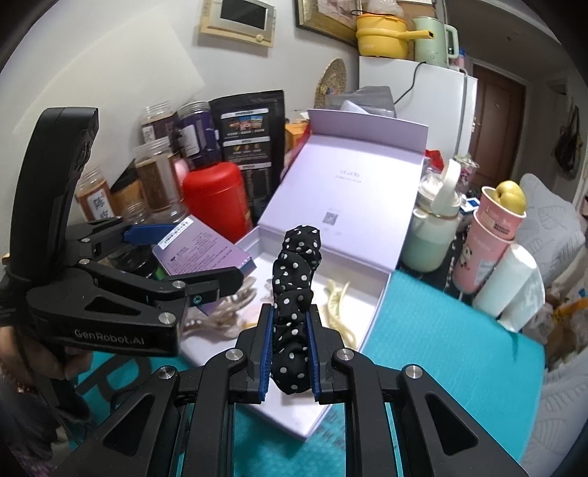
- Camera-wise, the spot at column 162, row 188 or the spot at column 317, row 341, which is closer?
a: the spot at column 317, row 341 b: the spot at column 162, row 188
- a
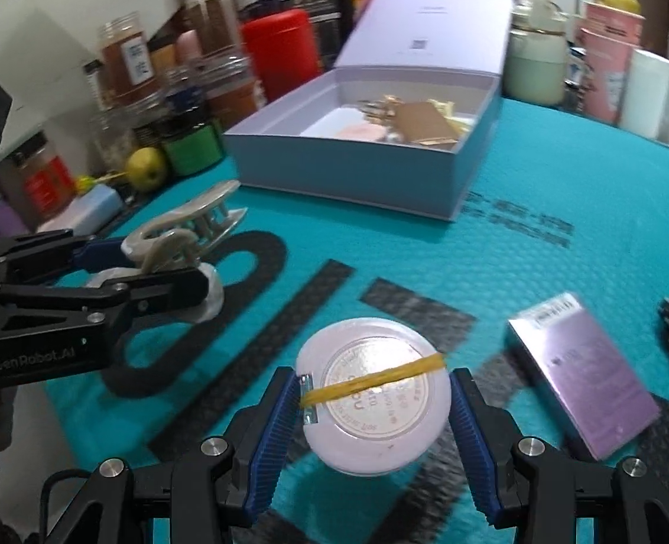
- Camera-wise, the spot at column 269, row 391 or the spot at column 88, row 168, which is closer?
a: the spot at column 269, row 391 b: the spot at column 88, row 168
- a
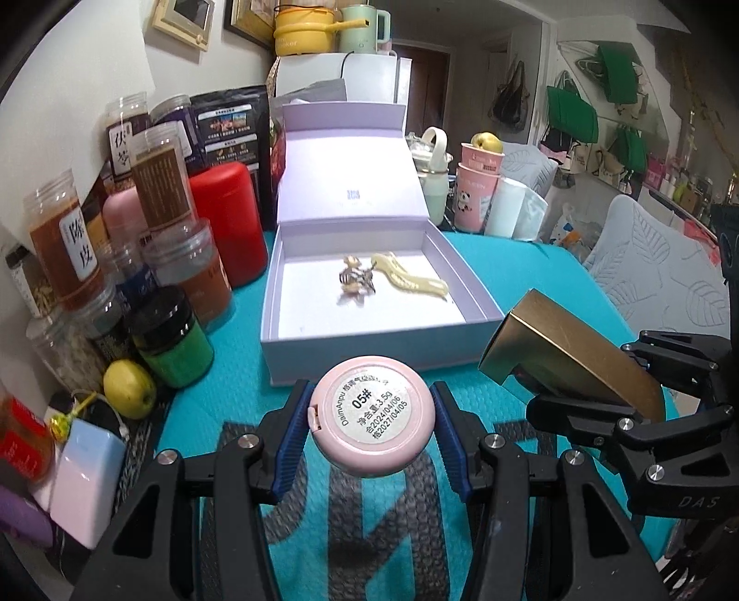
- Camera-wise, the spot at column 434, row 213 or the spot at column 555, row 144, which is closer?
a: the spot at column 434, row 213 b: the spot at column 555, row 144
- a
